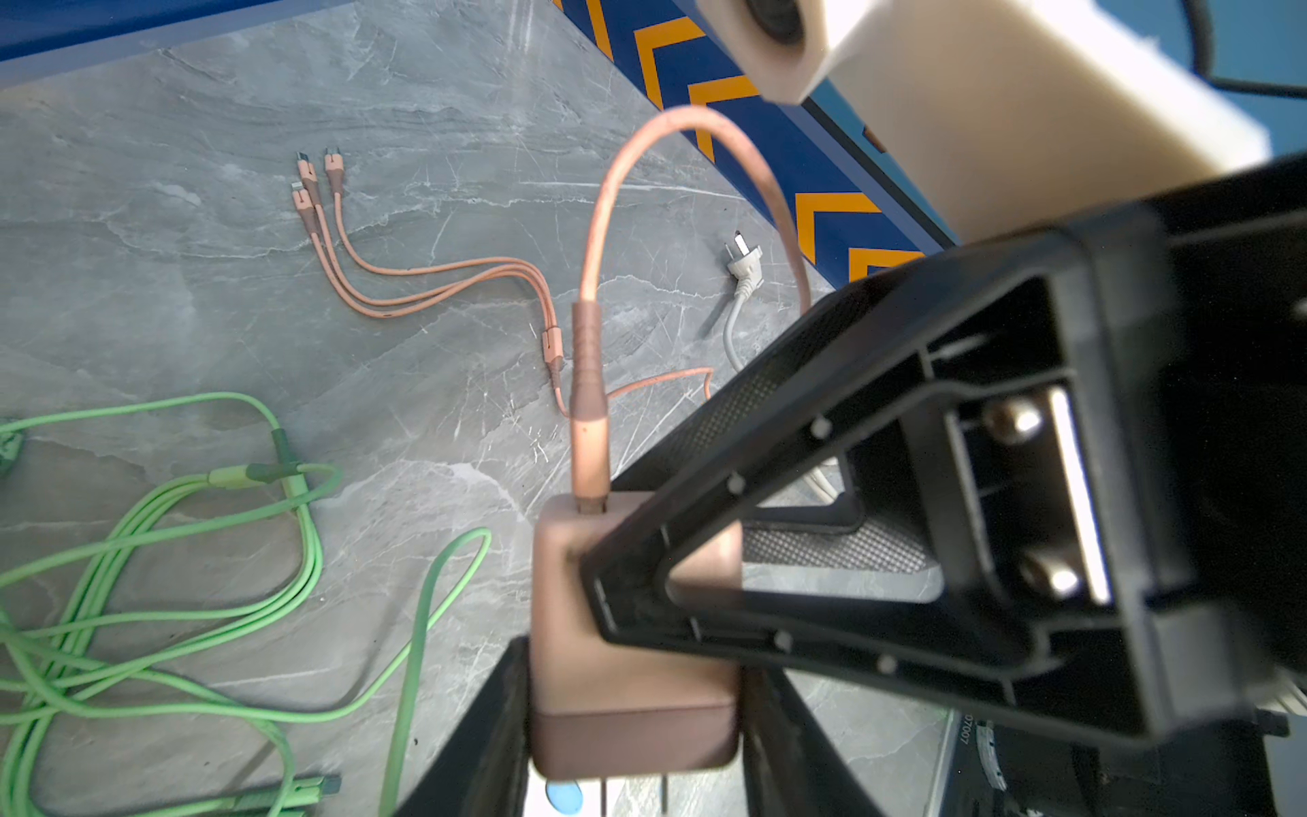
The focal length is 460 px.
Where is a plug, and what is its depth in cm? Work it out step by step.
Pixel: (746, 259)
Edge pixels: (741, 235), (746, 300)
Size in pixels = √((746 - 741)² + (300 - 235)²) = 65 px
True size ≈ 5.5 cm
Depth = focal length × true size / size in pixels = 460 × 5.5 / 65 = 38.9 cm
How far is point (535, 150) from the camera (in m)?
0.394
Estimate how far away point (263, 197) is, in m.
0.295
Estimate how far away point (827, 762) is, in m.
0.063
